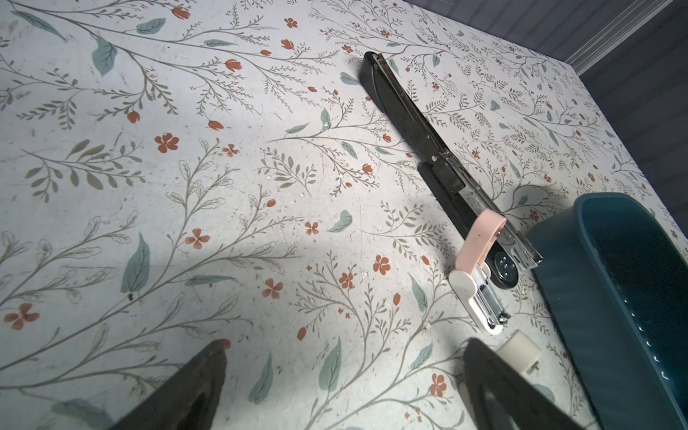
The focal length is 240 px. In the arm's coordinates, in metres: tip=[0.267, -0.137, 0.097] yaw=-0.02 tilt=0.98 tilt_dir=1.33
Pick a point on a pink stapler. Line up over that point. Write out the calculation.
Pink stapler: at (469, 276)
Going straight down, the gripper lands at: (302, 352)
Error right in the image ≈ 0.138 m
Error up in the image ≈ 0.054 m
Image right, in the arm's axes = (cos(yaw), sin(yaw)) = (cos(-0.02), sin(-0.02)) = (1.000, -0.020)
Image up, in the arm's axes = (-sin(yaw), cos(yaw)) = (0.020, 1.000)
Move = error right · image right + error up · image up = 0.138 · (1.000, -0.020) + 0.054 · (0.020, 1.000) = (0.139, 0.051) m
Goal = tip + move = (0.267, -0.137) + (0.139, 0.051) = (0.406, -0.086) m
Length of the move = √(0.139² + 0.051²) = 0.148 m
Lined up before the move (within 0.02 m)? 0.148 ≥ 0.02, so no
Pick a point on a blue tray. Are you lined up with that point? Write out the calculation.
Blue tray: at (627, 333)
Going straight down, the gripper lands at: (302, 352)
Error right in the image ≈ 0.248 m
Error up in the image ≈ 0.011 m
Image right, in the arm's axes = (cos(yaw), sin(yaw)) = (cos(-0.02), sin(-0.02)) = (1.000, -0.020)
Image up, in the arm's axes = (-sin(yaw), cos(yaw)) = (0.020, 1.000)
Move = error right · image right + error up · image up = 0.248 · (1.000, -0.020) + 0.011 · (0.020, 1.000) = (0.248, 0.006) m
Goal = tip + move = (0.267, -0.137) + (0.248, 0.006) = (0.515, -0.131) m
Length of the move = √(0.248² + 0.006²) = 0.248 m
Lined up (within 0.02 m)? 0.248 ≥ 0.02, so no
